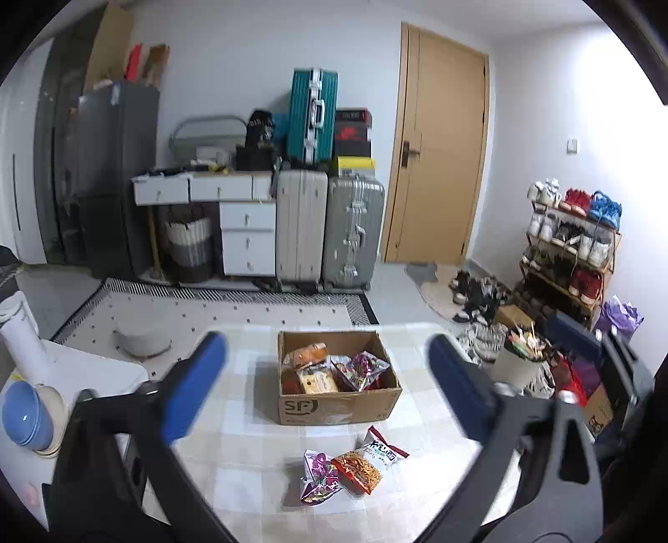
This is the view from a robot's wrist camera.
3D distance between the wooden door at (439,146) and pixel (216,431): 273 cm
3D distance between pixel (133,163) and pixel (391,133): 222 cm
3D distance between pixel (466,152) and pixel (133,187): 315 cm
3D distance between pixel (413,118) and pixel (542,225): 151 cm
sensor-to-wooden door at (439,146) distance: 223 cm
